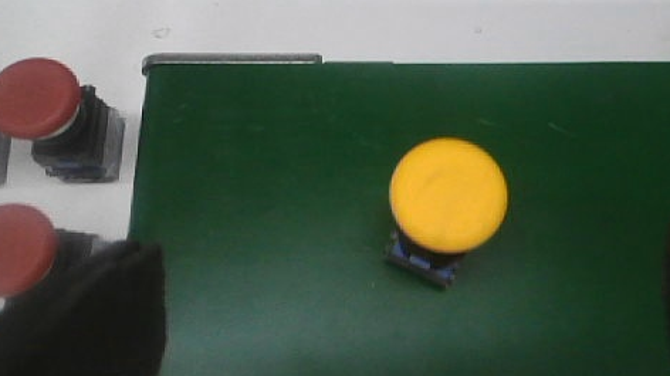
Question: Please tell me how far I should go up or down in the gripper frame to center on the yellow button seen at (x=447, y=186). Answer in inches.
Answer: 1.2 inches down

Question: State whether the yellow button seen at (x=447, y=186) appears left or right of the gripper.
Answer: right

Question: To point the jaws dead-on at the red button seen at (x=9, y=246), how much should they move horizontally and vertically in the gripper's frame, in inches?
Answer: 6.2 inches left, 2.8 inches down

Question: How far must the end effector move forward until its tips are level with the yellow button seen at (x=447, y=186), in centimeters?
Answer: approximately 11.7 centimeters

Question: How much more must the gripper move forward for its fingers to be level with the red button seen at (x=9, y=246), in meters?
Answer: approximately 0.149 meters

